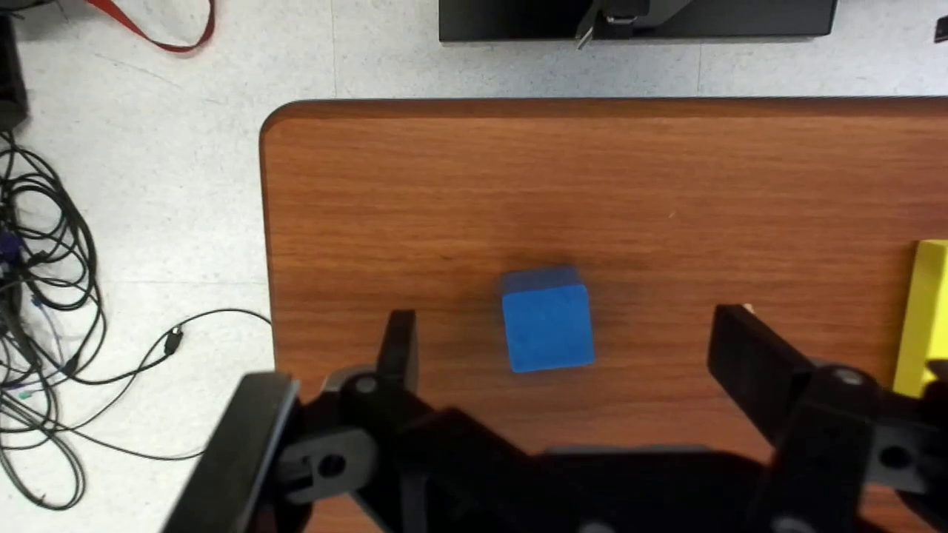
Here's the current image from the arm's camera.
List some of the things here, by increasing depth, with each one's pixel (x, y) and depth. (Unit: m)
- blue cube: [548, 326], 0.168 m
- black cable: [53, 270], 1.046 m

